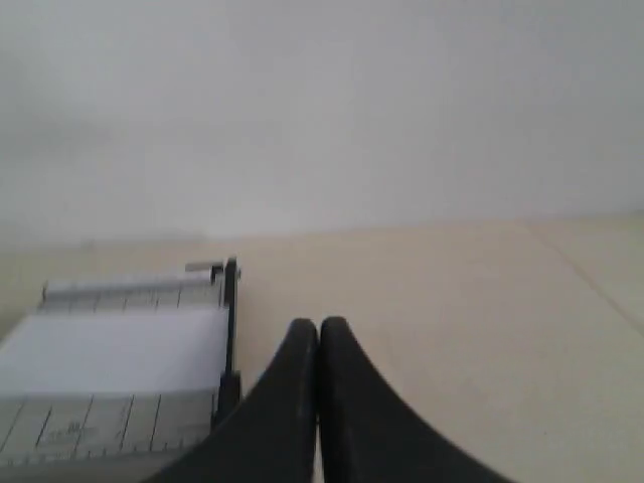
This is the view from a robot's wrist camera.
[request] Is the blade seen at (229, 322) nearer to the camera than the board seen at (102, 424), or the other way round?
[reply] The board
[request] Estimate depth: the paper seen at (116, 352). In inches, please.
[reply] Around 16.7 in
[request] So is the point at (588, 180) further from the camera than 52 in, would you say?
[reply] No
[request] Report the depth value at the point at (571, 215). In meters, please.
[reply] Around 0.716 m
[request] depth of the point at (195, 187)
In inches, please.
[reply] Around 25.0 in
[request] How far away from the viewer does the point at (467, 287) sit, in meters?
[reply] Around 0.563 m
